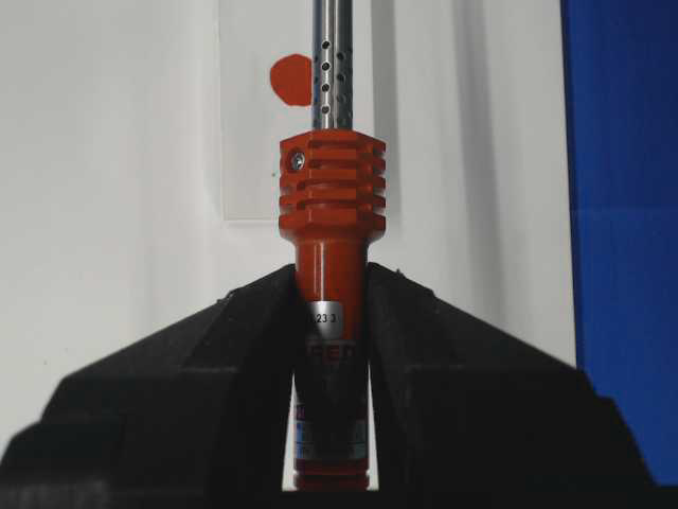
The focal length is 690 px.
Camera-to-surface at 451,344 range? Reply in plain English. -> It's roughly 9.2 centimeters from the lens.
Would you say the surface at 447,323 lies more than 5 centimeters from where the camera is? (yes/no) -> Yes.
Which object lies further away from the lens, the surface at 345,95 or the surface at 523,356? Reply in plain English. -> The farther one is the surface at 345,95.
